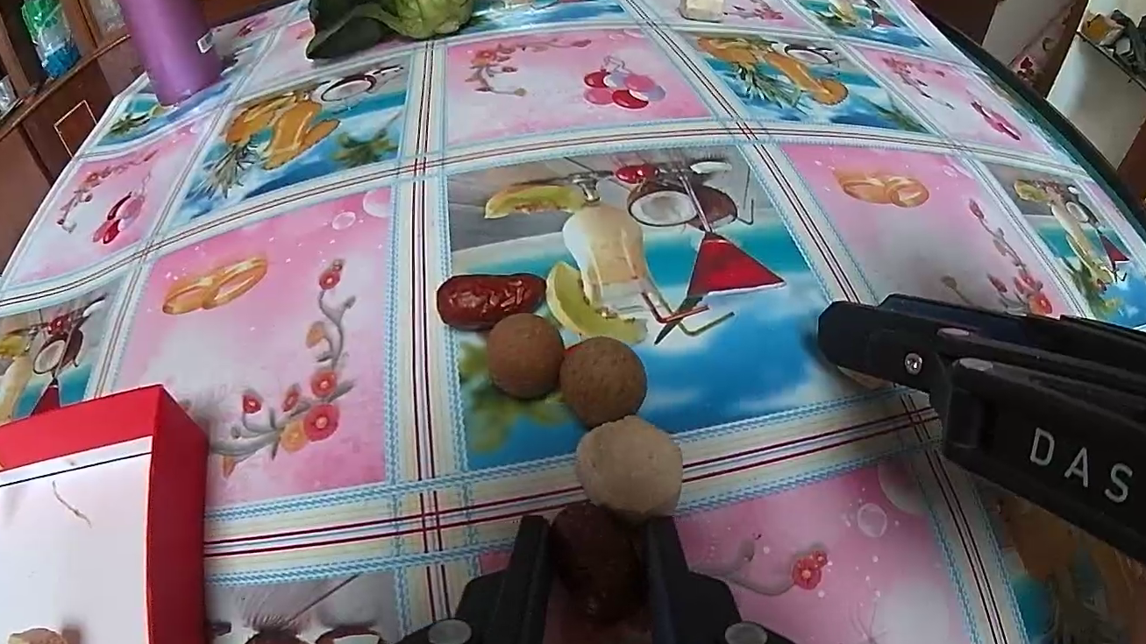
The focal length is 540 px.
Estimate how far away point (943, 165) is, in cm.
22.5
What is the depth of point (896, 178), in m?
0.213
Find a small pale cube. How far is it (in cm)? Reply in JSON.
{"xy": [702, 3], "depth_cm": 29.1}
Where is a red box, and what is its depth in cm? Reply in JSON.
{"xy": [181, 515], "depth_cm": 11.3}
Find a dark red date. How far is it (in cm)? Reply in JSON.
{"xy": [600, 568], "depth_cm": 11.3}
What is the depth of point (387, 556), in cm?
12.6
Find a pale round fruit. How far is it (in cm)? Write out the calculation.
Pixel: (628, 469)
Edge pixels: (576, 467), (682, 467)
Span in pixels = 682 - 576 = 106 px
Physical span ≈ 2.5 cm
Depth = focal length × physical span / span in pixels = 540 × 2.5 / 106 = 12.7 cm
